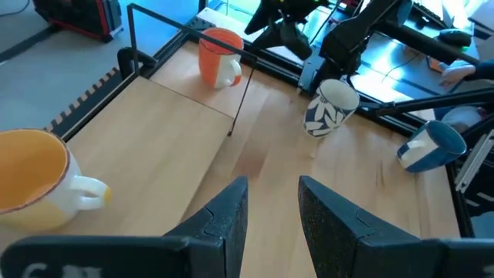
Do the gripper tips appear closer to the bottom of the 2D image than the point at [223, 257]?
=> no
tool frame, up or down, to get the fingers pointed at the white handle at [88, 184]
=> down
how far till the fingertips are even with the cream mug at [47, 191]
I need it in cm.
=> approximately 9.2 cm
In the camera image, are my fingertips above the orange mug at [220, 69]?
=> no
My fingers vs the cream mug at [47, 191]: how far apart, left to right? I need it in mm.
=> 189 mm to the left
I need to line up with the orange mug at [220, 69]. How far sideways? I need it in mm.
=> 69 mm to the left
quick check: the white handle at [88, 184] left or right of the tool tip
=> left
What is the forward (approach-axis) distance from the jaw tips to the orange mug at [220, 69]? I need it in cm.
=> approximately 41.4 cm
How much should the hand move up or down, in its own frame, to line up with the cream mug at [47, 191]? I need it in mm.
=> 61 mm down
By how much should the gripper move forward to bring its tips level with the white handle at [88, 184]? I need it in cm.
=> approximately 12.2 cm
